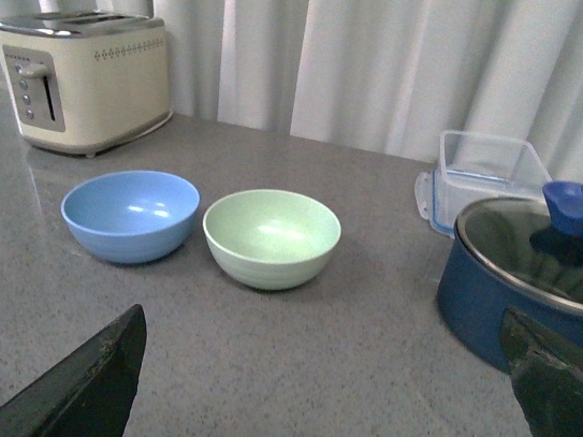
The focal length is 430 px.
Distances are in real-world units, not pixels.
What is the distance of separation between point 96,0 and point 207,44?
0.754 ft

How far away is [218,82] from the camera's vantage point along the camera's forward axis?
0.815 metres

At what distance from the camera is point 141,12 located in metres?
0.779

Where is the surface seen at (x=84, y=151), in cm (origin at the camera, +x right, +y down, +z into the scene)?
(-31.0, -10.0, 62.9)

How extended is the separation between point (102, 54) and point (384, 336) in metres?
0.527

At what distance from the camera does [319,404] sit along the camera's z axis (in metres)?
0.311

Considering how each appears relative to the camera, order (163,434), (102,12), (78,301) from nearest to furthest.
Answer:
(163,434)
(78,301)
(102,12)

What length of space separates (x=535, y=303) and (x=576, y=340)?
0.039 metres

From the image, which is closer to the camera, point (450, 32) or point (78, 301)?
point (78, 301)

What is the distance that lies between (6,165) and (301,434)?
0.554m

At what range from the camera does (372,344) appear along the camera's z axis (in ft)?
1.208

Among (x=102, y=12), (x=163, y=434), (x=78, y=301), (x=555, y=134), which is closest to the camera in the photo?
(x=163, y=434)

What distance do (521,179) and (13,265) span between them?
66.3 cm

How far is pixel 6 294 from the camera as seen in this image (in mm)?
373

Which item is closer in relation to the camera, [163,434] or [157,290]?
[163,434]

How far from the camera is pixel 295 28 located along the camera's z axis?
734mm

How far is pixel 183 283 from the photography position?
1.350 ft

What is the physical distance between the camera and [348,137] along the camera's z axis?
801 mm

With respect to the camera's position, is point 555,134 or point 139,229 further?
point 555,134

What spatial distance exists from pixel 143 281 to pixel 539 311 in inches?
13.23

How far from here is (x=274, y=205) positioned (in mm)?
479

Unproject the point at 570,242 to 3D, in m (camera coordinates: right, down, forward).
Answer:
(0.231, 0.020, 0.357)

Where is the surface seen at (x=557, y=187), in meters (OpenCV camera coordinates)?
(0.221, -0.026, 0.358)
